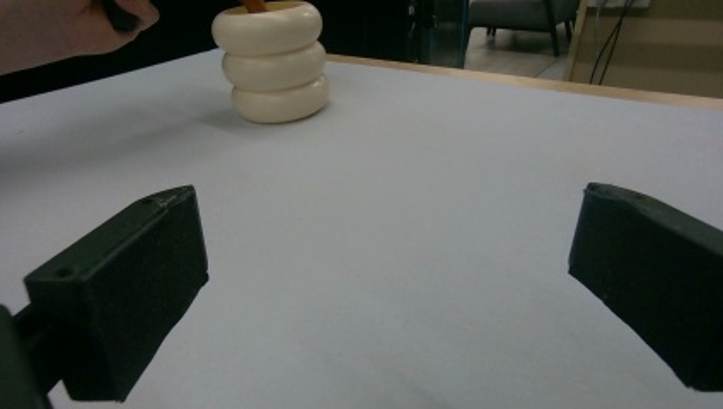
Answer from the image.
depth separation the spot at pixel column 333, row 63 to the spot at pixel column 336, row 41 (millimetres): 854
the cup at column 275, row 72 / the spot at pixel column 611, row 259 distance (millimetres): 317
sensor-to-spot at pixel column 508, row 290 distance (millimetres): 176
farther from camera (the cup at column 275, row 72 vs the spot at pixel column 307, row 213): cup at column 275, row 72
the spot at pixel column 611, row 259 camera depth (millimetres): 80
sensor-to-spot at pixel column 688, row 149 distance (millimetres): 265
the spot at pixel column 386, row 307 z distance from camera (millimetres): 174
